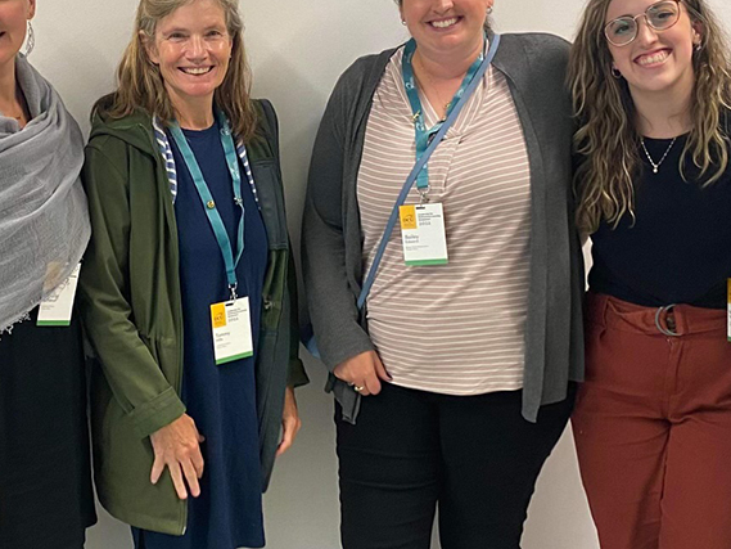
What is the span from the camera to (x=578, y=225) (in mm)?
2037

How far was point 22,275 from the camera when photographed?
1.74m

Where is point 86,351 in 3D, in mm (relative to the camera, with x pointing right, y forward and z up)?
(-534, 1971, -148)

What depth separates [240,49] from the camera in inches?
80.2

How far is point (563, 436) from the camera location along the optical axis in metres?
2.59

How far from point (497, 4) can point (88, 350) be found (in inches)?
47.0

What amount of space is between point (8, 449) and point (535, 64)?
4.01 ft

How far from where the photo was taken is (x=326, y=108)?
7.12ft

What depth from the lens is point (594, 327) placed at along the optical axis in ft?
6.90

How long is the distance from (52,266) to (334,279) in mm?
569

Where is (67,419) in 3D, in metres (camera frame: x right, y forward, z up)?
(-0.54, 1.86, -0.26)

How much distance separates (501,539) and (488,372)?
1.25 ft

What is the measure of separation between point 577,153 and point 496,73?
0.22 m

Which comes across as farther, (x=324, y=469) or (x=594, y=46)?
(x=324, y=469)

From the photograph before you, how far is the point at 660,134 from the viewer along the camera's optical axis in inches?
78.2

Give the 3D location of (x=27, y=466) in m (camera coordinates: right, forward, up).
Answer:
(-0.60, 1.81, -0.34)

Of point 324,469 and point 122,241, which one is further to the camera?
point 324,469

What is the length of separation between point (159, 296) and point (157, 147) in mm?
272

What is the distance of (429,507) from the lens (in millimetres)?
2122

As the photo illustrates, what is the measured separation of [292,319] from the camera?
2111 mm

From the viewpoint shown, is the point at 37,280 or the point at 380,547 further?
the point at 380,547
